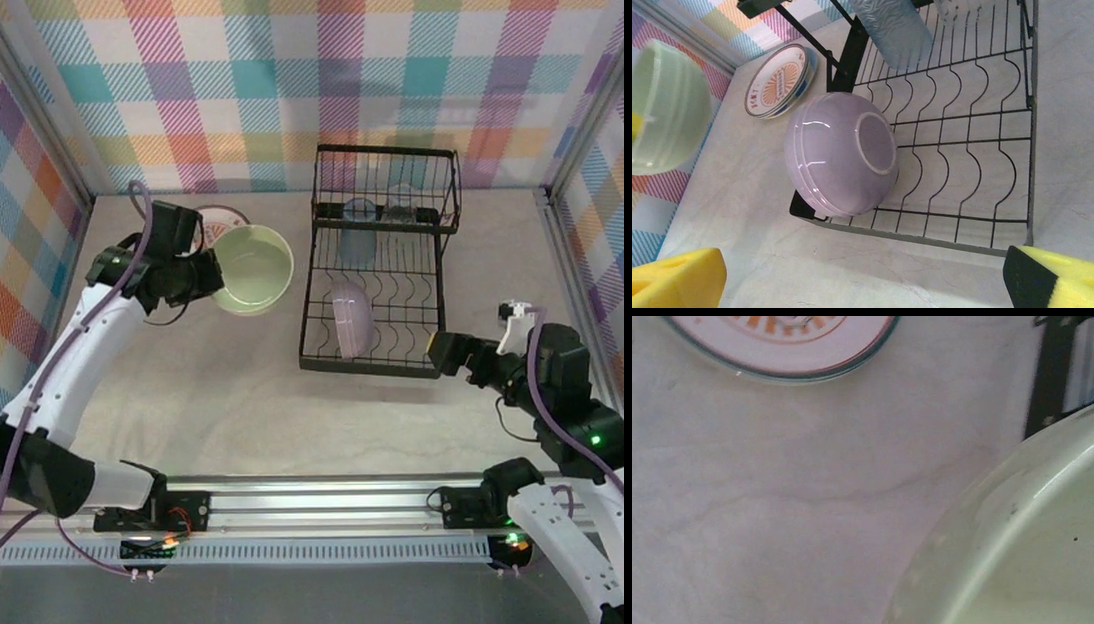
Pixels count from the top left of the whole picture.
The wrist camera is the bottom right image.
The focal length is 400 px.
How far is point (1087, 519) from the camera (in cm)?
12.1
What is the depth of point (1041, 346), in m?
0.36
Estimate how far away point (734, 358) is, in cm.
27.9
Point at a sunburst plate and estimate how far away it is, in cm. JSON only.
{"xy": [770, 324], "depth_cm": 29.9}
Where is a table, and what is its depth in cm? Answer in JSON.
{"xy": [719, 537], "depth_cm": 29.7}
